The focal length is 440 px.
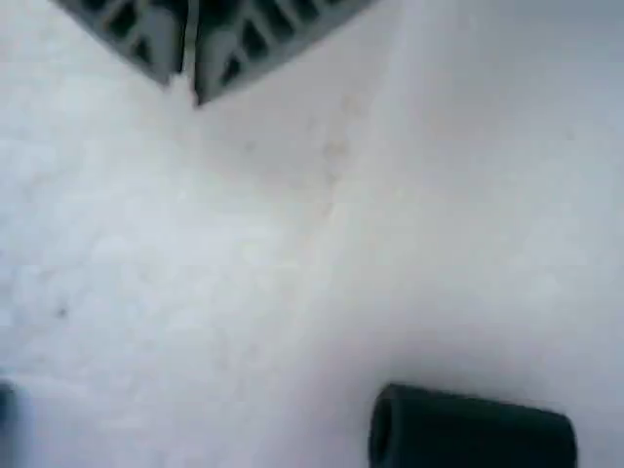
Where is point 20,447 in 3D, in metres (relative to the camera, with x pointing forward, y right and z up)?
(0.161, -0.111, -0.079)

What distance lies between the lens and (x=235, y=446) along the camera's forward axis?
0.163 metres

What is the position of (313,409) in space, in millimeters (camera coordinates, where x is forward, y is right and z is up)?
(168, -3, -67)

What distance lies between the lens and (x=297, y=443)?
6.47 inches

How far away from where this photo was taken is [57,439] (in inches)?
6.40

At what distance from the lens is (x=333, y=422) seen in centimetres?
16.7

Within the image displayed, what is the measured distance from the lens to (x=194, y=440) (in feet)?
0.537

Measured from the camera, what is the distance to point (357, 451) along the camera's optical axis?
6.46 inches

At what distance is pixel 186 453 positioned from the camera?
0.162 metres

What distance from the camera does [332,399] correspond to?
0.554ft
